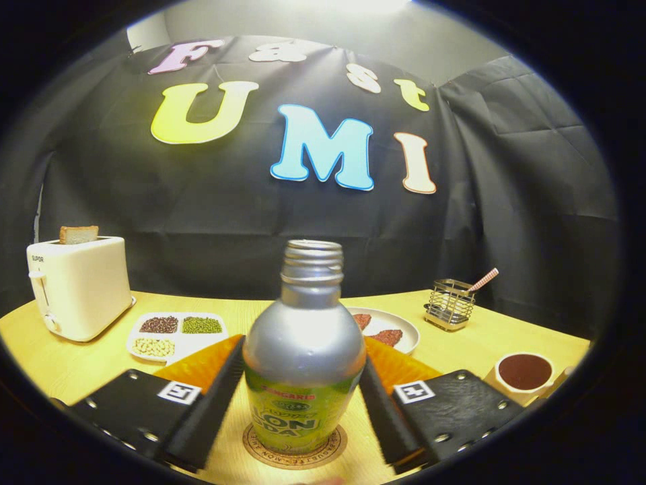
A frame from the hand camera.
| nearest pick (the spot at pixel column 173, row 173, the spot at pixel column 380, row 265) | The spot at pixel column 173, row 173 |
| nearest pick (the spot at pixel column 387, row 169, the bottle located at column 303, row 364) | The bottle located at column 303, row 364 |
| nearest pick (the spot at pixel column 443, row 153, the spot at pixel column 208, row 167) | The spot at pixel column 208, row 167 |
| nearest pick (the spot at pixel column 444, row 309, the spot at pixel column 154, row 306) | The spot at pixel column 154, row 306 |
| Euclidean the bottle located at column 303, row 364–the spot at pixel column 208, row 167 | 53 centimetres |
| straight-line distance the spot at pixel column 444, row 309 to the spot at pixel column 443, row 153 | 79 centimetres |
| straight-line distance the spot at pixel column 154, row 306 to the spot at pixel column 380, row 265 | 60 centimetres |
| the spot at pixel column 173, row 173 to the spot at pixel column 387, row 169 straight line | 62 centimetres |
